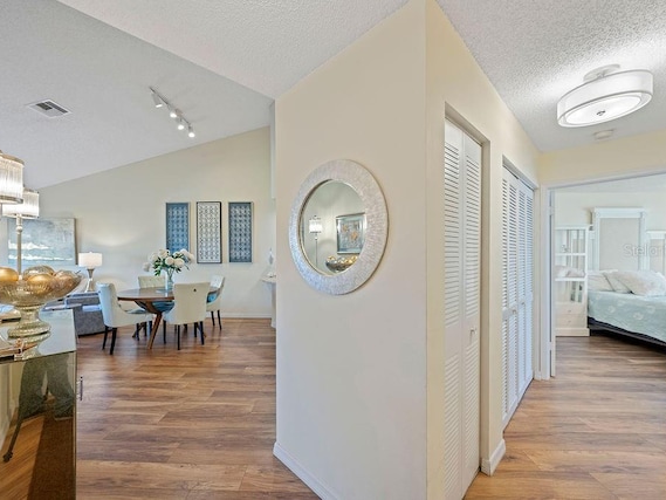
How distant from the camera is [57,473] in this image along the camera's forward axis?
1.33 m

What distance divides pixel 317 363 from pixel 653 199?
6895 millimetres

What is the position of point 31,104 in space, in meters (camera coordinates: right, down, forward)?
(-3.54, -1.70, 3.72)

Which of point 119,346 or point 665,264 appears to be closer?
point 119,346

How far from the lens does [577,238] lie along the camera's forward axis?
551 centimetres

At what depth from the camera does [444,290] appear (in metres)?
1.45

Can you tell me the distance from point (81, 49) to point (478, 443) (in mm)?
4653

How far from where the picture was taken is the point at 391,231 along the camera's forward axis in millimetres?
1409

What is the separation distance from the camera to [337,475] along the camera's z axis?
5.41 ft

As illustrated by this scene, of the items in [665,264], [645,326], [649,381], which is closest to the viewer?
[649,381]

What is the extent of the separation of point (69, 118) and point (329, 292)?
4.73m

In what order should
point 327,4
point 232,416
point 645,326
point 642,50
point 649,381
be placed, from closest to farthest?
point 327,4 → point 642,50 → point 232,416 → point 649,381 → point 645,326

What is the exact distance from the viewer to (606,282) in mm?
5362

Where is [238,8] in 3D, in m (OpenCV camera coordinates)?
(-0.40, -1.01, 1.36)

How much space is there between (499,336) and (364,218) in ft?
4.25

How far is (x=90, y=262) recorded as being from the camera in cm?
575

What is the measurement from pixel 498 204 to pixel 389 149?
103 cm

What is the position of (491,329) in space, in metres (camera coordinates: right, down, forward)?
(0.92, 0.47, 1.99)

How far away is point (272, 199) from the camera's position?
250 inches

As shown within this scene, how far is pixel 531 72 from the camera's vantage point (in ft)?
6.11

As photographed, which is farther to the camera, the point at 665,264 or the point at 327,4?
the point at 665,264

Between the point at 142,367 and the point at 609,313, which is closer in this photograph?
the point at 142,367

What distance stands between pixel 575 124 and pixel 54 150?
6528mm
